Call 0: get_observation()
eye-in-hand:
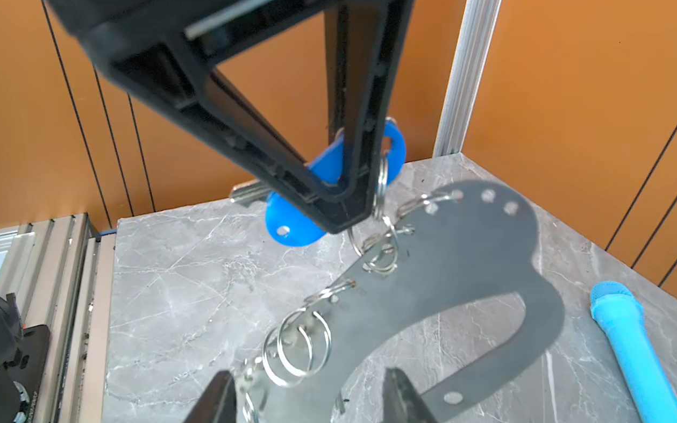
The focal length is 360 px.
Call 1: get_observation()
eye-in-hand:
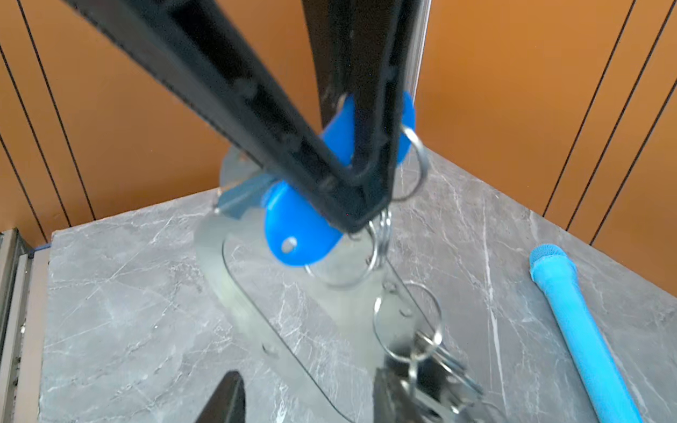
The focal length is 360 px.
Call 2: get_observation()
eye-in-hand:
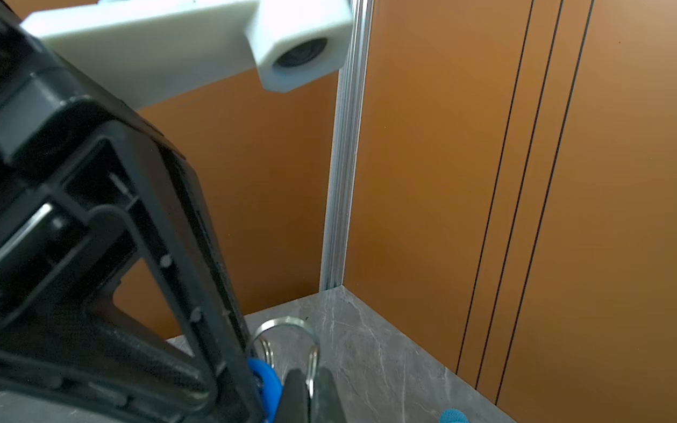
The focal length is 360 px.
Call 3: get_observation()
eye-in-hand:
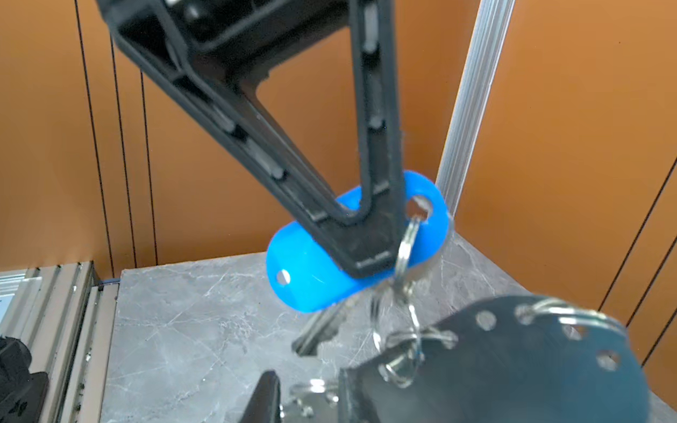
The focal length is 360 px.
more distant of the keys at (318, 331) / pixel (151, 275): Pixel (151, 275)
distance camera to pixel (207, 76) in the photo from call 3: 8.2cm
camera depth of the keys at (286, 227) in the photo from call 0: 11.1cm
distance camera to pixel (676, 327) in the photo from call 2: 45.9cm
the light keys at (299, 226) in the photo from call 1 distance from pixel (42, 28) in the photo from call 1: 54.5cm
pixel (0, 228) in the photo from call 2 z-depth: 7.6cm
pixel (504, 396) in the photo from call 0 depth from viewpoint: 40.6cm
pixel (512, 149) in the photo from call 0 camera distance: 71.1cm
